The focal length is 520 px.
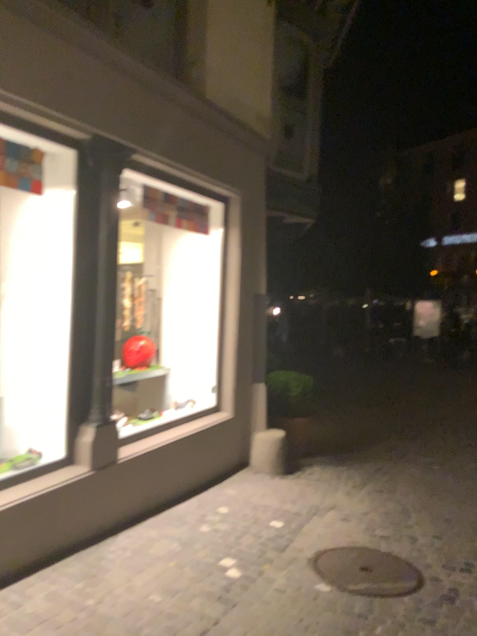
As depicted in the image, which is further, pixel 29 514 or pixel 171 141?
pixel 171 141

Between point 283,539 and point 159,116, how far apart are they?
344 centimetres

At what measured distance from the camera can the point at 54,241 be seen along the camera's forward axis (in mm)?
3580

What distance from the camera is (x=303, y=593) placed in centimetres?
314

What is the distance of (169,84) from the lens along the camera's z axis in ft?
14.6

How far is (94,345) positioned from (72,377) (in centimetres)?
27

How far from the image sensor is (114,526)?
3.91 meters

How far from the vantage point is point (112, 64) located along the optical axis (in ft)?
11.9

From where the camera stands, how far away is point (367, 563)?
141 inches

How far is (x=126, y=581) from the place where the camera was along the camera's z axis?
124 inches

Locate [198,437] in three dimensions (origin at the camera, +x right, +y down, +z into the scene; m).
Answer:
(-0.37, 1.20, 4.96)

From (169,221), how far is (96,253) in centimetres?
124

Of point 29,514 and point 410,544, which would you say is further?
point 410,544

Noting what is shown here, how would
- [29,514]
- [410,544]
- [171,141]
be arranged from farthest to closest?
[171,141] → [410,544] → [29,514]

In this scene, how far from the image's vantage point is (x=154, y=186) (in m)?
4.36

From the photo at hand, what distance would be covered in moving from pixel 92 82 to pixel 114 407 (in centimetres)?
282

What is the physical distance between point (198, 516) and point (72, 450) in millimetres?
1288

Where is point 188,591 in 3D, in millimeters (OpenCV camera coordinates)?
(-290, 1666, 3096)

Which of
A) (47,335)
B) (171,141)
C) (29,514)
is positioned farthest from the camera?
(171,141)

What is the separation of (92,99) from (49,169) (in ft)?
1.79

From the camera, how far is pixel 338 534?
13.4 ft

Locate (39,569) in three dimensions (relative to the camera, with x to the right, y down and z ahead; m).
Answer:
(-1.24, 1.61, 3.26)
